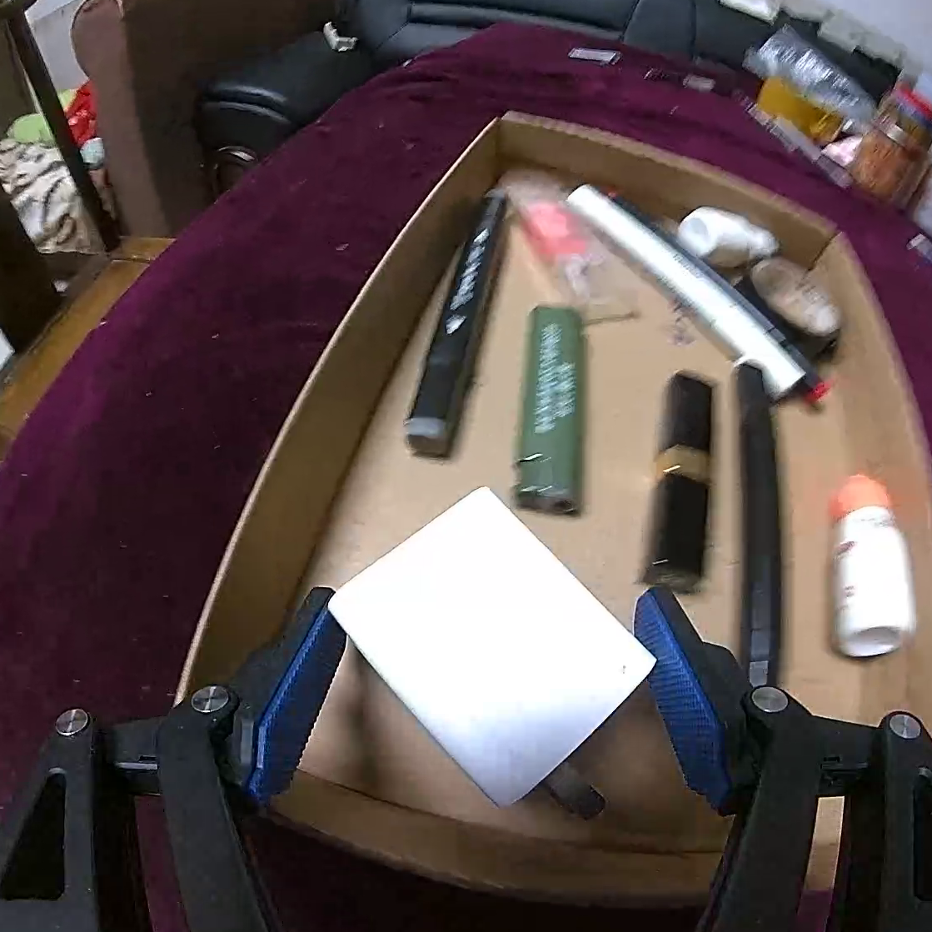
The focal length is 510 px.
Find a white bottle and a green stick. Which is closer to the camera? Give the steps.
White bottle: at (871, 570), depth: about 12.8 cm
Green stick: at (550, 411), depth: about 15.8 cm
Compare the depths: 12.8 < 15.8
Closer to the camera: white bottle
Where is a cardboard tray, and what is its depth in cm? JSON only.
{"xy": [351, 353], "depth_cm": 14.5}
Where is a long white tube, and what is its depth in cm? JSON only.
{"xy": [692, 286], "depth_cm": 20.1}
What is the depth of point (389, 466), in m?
0.158
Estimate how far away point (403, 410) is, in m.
0.168
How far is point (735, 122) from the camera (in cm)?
37.8
